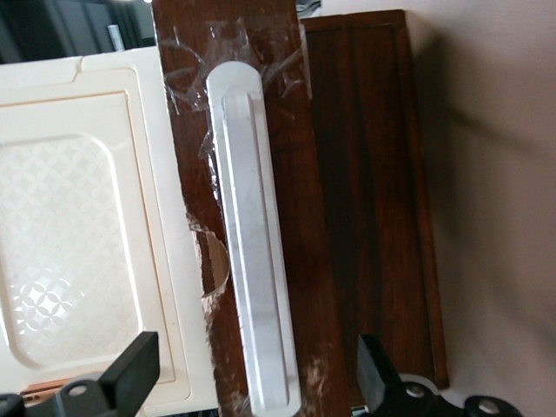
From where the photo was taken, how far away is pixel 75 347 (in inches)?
12.06

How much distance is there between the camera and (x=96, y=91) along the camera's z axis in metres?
0.29

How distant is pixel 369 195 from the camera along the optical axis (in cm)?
30.0

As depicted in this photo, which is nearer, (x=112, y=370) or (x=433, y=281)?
(x=112, y=370)

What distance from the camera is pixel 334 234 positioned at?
30.1 cm

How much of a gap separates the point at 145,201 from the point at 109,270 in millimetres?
72

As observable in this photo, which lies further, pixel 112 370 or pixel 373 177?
pixel 373 177

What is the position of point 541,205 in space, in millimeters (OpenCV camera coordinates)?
(140, -4, 180)

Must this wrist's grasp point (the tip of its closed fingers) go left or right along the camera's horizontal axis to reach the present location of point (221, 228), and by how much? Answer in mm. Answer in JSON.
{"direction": "left", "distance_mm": 23}

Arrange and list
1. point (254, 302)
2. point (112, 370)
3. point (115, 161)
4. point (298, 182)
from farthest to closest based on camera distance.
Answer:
point (115, 161), point (298, 182), point (254, 302), point (112, 370)

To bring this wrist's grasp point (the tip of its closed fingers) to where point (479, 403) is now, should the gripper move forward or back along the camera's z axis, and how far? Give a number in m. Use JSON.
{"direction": "back", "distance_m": 0.069}

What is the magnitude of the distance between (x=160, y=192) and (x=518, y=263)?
273 millimetres

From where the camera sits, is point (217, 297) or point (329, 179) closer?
point (217, 297)

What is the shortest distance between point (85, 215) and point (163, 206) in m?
0.07

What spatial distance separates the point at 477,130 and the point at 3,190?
38.2cm

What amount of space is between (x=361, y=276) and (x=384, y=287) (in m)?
0.02

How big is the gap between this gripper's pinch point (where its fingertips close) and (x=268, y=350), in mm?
24

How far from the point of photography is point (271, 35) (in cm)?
18.8

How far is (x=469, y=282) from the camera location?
25.9 centimetres

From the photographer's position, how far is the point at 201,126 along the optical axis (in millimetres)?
191

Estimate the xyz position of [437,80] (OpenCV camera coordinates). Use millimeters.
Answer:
(121, -103, 259)

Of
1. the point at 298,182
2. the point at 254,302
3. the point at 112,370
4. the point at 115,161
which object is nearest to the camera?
the point at 112,370

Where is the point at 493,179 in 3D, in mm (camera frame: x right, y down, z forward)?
(136, -22, 214)

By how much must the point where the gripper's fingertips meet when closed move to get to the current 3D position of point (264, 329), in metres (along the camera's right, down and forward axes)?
(0.004, 0.008, 0.012)

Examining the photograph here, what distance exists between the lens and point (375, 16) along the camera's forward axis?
11.43 inches

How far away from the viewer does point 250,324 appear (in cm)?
17.6

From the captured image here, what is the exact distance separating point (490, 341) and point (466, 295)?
36 millimetres
